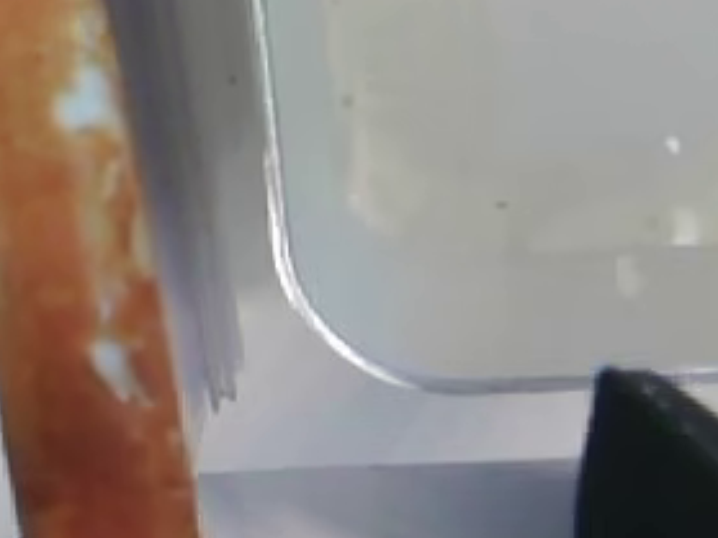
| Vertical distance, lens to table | 19.1 centimetres. |
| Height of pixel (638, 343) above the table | 1.9 centimetres. |
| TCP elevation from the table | 9.2 centimetres. |
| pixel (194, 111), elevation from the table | 0.0 centimetres. |
